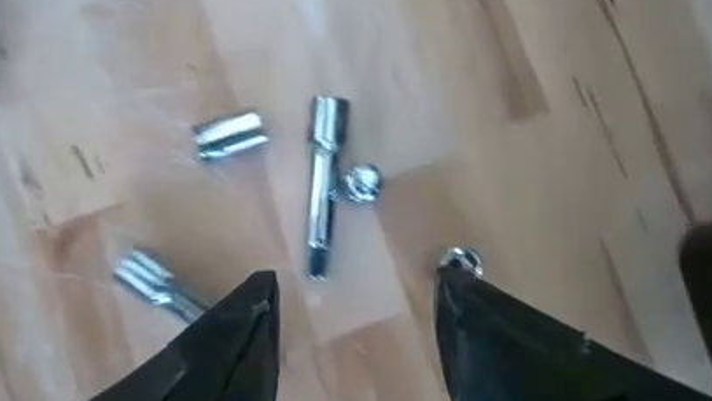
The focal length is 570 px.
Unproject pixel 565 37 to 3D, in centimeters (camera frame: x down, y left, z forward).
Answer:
(-7.1, -9.0, 25.7)

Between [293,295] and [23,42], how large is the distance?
14.9 centimetres

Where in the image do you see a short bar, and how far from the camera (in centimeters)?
(324, 177), 22.1 centimeters

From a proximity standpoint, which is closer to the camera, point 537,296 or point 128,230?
point 128,230

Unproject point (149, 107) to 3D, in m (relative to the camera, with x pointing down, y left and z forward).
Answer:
(-0.037, 0.084, 0.222)

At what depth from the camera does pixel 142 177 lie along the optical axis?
21.8cm

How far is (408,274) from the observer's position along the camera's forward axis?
0.233 meters

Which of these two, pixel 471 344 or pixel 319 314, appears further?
pixel 319 314

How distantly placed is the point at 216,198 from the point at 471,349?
155 mm

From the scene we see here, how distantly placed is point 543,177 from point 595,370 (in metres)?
0.189

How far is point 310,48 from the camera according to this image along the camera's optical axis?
236mm

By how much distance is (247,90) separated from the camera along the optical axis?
0.229 m

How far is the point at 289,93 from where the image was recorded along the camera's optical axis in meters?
0.232

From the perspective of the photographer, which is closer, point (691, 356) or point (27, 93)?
point (27, 93)

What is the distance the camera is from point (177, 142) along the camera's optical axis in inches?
8.74

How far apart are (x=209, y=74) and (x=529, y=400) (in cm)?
19.1

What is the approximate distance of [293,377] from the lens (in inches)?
8.65

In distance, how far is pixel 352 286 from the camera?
22.8cm
